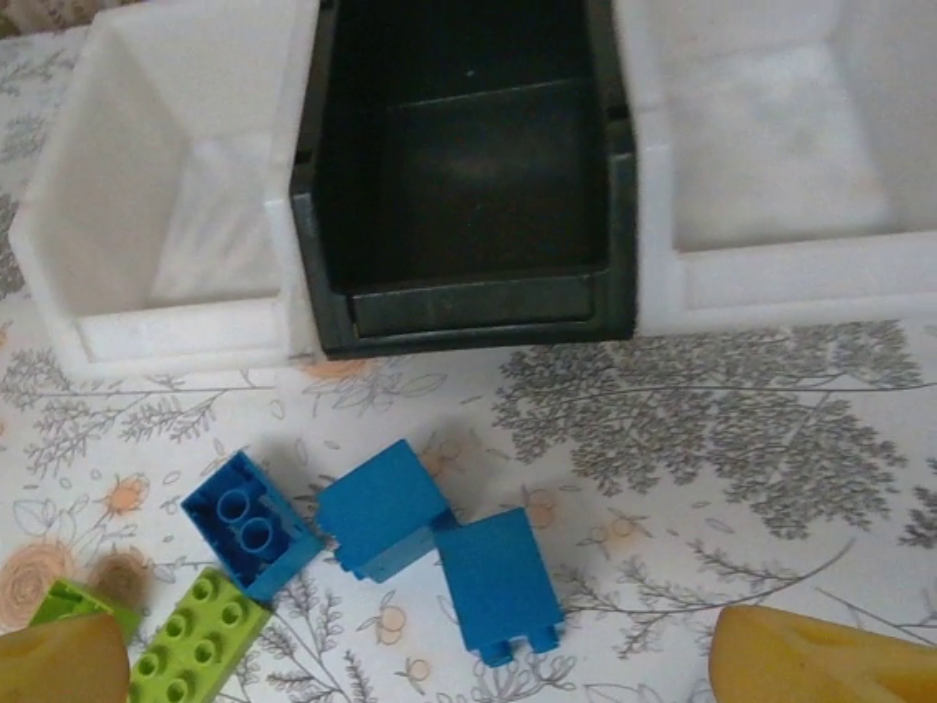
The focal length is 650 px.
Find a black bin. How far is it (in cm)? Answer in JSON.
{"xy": [463, 174], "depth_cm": 32.2}
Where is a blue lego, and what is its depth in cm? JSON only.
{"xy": [261, 539], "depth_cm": 25.0}
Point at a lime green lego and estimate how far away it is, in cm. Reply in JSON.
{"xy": [194, 654], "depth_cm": 23.5}
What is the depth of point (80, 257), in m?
0.285
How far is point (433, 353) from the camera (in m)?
0.284
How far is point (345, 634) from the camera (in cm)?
24.0
